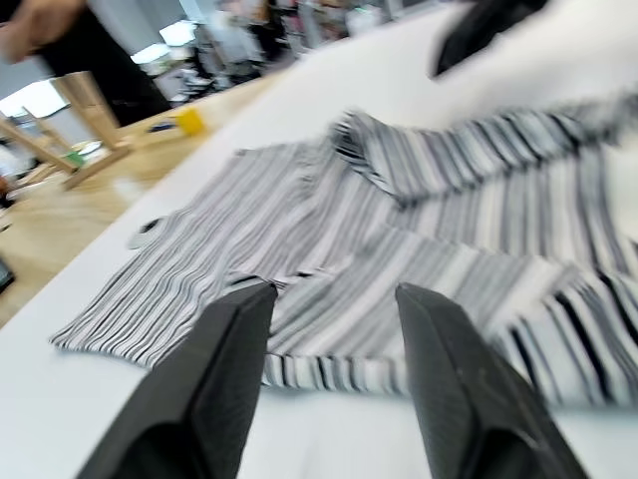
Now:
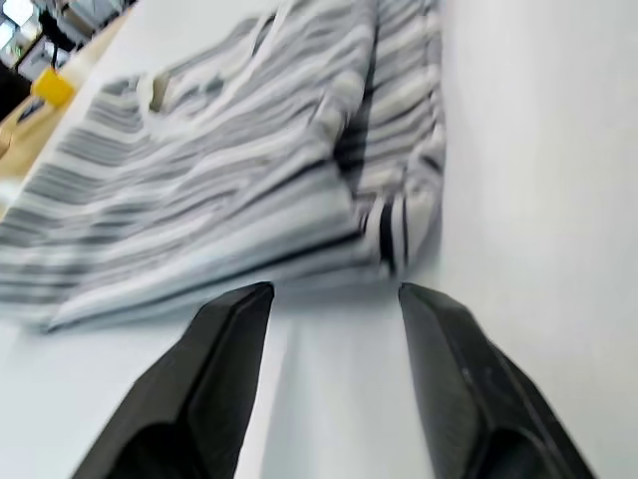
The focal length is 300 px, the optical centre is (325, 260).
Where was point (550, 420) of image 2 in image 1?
on the gripper
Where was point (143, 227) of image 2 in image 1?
hidden
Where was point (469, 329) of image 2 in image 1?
on the gripper
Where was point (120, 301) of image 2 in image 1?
hidden
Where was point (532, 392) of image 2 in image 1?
on the gripper
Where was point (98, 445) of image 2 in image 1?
on the gripper
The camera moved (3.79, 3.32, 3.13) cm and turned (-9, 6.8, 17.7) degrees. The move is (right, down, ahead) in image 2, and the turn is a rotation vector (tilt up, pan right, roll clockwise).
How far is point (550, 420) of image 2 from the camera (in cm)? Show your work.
Match in image 1: it moves with the camera, so can't triangulate
Depth by eye ≈ 5.6 cm
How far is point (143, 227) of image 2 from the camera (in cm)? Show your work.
Match in image 1: hidden, so can't triangulate
Depth by eye ≈ 17.9 cm
